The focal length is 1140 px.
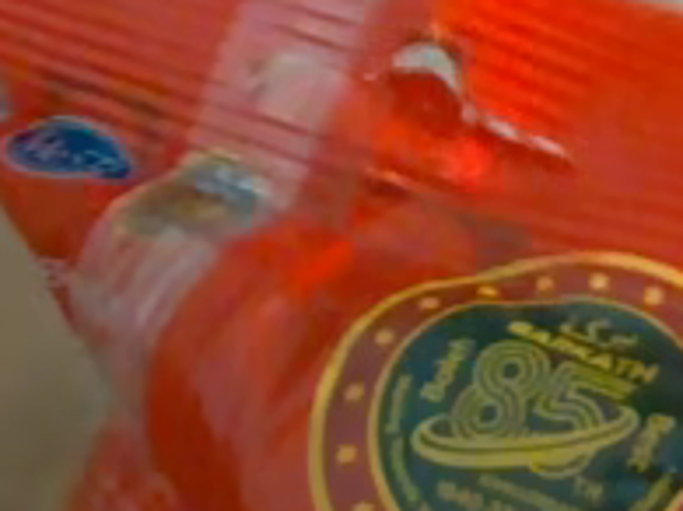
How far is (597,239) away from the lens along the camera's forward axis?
89mm

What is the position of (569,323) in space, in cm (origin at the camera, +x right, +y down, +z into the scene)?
(1.6, 0.5, 8.0)

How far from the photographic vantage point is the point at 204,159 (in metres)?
0.105

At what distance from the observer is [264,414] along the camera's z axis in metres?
0.080

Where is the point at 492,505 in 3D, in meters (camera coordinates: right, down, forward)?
(0.010, 0.016, 0.071)

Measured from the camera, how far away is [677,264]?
8.5 centimetres

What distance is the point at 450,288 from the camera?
0.085 m

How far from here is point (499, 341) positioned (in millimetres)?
80

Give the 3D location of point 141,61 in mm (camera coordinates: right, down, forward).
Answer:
(-17, -17, 108)

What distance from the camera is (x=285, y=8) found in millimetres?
106

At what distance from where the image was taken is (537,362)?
0.078 meters

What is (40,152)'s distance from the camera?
11.0 centimetres
